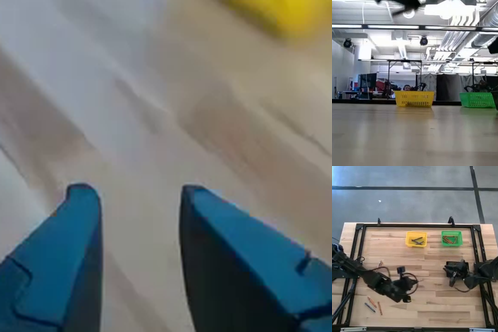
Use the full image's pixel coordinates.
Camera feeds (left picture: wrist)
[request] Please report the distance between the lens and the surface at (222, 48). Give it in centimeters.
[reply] Looks like 36.1 cm.
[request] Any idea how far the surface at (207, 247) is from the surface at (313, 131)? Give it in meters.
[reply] Looks like 0.241 m.
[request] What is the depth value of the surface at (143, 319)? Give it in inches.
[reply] 10.1 in or so.
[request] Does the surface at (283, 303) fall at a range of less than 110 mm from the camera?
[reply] Yes
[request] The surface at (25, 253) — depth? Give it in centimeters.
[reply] Roughly 7.5 cm.
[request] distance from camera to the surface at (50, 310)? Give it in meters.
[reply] Maybe 0.061 m.
